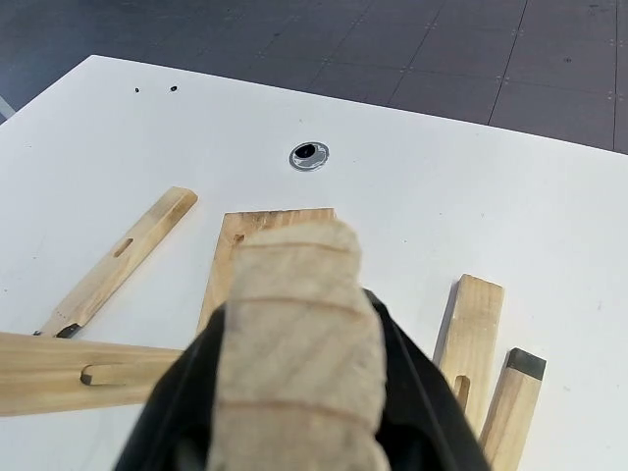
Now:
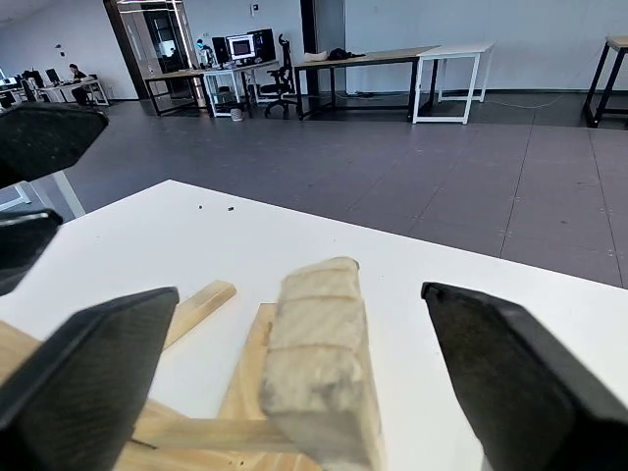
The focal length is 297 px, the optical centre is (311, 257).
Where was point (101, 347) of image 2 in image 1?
on the gripper
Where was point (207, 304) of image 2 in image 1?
[168, 216]
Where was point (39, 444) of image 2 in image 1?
on the gripper
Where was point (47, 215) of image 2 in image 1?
out of view
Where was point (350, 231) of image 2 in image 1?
[318, 106]
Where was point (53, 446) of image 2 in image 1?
on the gripper
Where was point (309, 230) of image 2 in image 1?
[270, 110]
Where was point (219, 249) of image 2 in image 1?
[170, 146]
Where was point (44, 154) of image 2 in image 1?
moved
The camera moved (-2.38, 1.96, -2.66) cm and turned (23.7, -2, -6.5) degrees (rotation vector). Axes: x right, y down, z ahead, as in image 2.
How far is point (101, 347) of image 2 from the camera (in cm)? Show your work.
Match in image 1: it moves with the camera, so can't triangulate
Depth ≈ 6.3 cm
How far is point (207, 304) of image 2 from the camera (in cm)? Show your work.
Match in image 1: (168, 216)
Lens distortion: small
With the camera's turn undone = (168, 216) rotated by (-23.7, 2, 6.5) degrees = (177, 325)
Disparity in x = 177 - 207 = -30 px
Pixels from centre = 177 - 311 = -134 px
Depth = (focal length · move right - pixels from centre · move ahead) / disparity = (297 · (-2.38) - (-134) · (-2.66)) / (-30) = (-706.86 - 356.44) / (-30) = -1063.3 / (-30) = 35.4 cm
